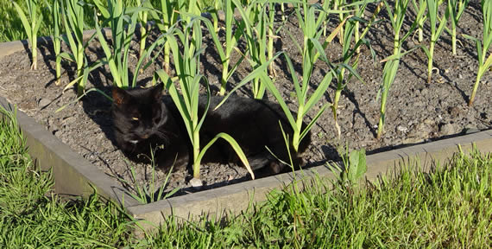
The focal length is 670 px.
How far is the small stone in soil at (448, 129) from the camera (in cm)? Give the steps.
Edge pixels: (439, 131), (455, 131)
True span ≈ 9.1 cm
Apparent span = 455 - 439 = 16 px
Distance from the camera = focal length · true span / apparent span = 670 · 9.1 / 16 = 381.1 cm
